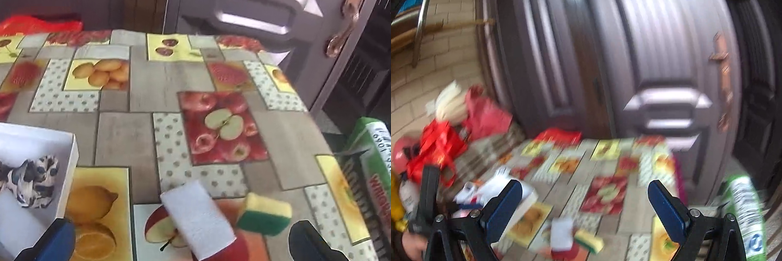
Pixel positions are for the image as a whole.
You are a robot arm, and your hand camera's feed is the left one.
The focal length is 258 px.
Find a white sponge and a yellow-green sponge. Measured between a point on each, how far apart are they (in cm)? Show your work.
White sponge: pixel (197, 219), depth ≈ 27.6 cm
Yellow-green sponge: pixel (265, 215), depth ≈ 27.3 cm
Gap in the image plane ≈ 7.6 cm
Depth gap = 27.6 - 27.3 = 0.3 cm
Straight-line distance = sqrt(gap in the image plane^2 + depth gap^2) = sqrt(7.6^2 + 0.3^2) = 7.6 cm
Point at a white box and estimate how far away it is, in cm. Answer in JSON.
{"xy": [72, 151], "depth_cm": 28.3}
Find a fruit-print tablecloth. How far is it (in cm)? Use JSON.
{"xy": [127, 126], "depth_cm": 37.9}
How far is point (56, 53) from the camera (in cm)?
47.2
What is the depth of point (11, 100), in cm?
37.0
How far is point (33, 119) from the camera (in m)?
0.355
